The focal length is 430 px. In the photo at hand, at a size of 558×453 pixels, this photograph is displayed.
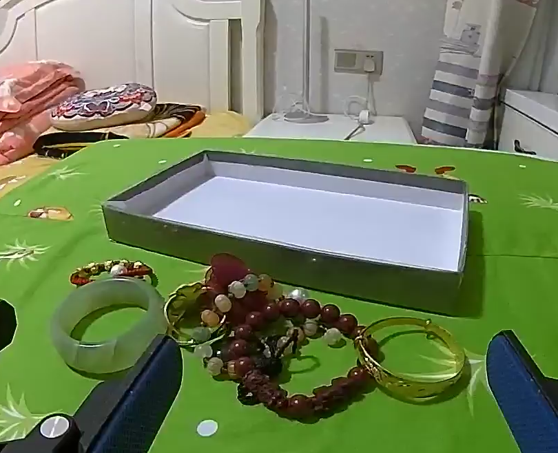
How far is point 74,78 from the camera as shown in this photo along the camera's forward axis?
1584 millimetres

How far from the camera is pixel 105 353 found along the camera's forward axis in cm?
21.9

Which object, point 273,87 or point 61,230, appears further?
point 273,87

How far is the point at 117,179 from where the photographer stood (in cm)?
51.2

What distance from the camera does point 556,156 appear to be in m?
0.647

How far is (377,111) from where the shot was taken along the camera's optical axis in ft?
5.004

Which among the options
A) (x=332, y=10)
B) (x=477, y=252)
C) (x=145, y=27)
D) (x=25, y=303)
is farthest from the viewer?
(x=145, y=27)

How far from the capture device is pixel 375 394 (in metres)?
0.206

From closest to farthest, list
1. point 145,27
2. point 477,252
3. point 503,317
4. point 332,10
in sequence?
1. point 503,317
2. point 477,252
3. point 332,10
4. point 145,27

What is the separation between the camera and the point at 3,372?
21.9cm

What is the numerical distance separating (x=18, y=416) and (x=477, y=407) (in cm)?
25.1

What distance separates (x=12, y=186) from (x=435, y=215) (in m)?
1.103

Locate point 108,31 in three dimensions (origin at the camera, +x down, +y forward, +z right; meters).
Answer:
(-0.792, 1.528, -0.726)

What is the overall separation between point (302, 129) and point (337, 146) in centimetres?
76.6

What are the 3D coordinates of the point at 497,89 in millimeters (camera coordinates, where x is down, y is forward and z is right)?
(-348, 926, 539)

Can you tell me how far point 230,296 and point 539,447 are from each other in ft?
0.636

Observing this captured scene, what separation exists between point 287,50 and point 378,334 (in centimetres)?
143.1

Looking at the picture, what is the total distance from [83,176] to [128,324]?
1.111 ft

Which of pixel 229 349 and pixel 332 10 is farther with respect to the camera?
pixel 332 10

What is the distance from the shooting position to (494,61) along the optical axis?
882 mm

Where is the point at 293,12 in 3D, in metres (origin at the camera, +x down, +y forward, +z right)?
(-0.782, 1.417, 0.035)

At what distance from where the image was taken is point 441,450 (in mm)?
169

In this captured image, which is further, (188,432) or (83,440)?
(188,432)
